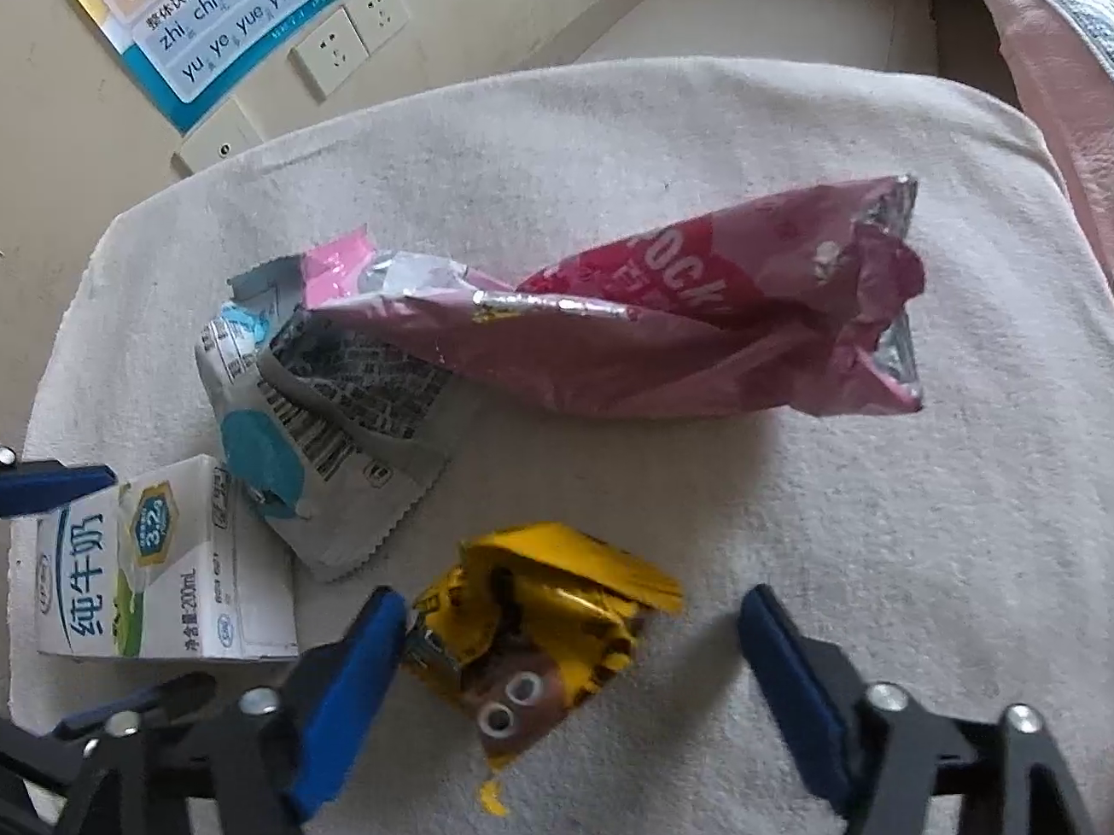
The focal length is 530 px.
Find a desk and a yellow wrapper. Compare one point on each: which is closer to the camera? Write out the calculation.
Desk: at (832, 517), depth ~ 12.1 cm
Yellow wrapper: at (533, 627), depth ~ 9.7 cm
Compare the depths: 9.7 < 12.1
Closer to the camera: yellow wrapper
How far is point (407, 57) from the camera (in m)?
0.53
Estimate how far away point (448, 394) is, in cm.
13.5
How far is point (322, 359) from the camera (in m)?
0.12
